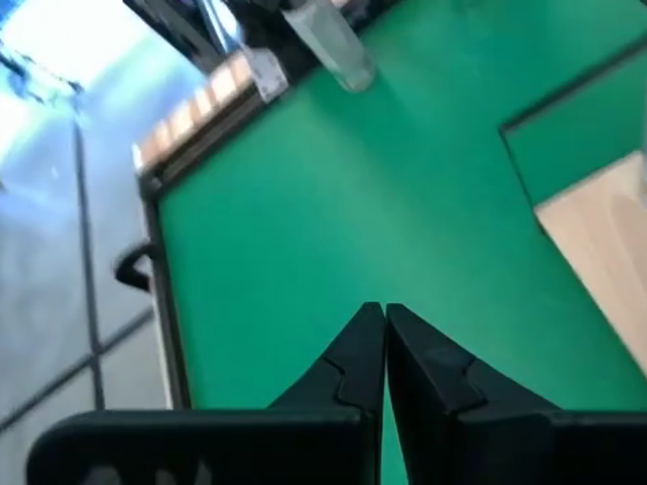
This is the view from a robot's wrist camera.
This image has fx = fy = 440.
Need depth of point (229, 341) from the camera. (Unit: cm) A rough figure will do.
60
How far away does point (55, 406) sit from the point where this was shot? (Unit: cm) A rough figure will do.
214
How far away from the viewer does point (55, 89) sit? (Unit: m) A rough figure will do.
3.66
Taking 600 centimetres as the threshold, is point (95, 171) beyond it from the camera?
No.
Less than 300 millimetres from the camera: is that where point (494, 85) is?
No.
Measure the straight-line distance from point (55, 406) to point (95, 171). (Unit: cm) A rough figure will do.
142
